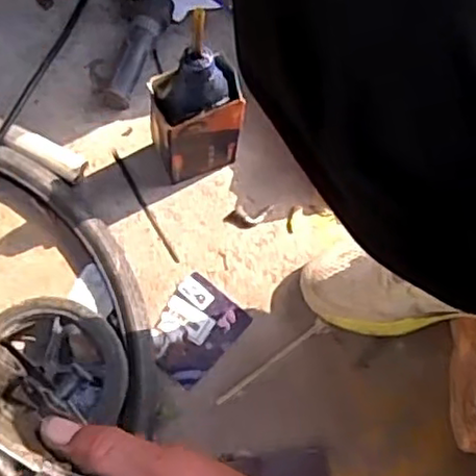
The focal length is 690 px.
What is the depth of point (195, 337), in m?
0.713
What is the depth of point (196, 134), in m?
0.663
